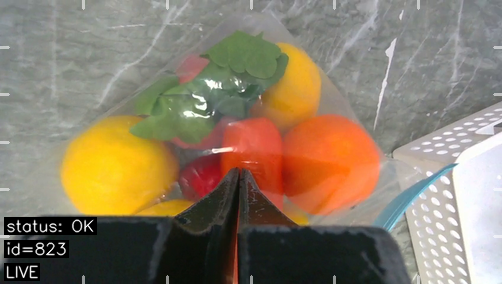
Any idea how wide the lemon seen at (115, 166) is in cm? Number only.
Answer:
6.5
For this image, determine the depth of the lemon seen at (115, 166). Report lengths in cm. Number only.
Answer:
16.2
